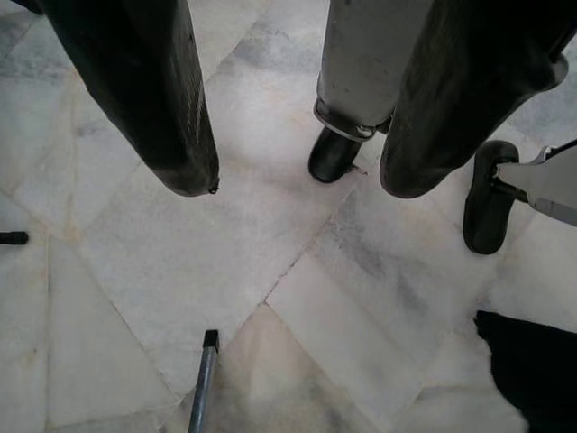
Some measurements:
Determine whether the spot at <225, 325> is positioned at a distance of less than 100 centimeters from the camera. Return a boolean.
true
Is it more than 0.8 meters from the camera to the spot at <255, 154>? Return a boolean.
false
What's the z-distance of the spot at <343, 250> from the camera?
59.2 centimeters
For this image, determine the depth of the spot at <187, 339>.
60.3 centimeters
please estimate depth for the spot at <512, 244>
57.4 centimeters
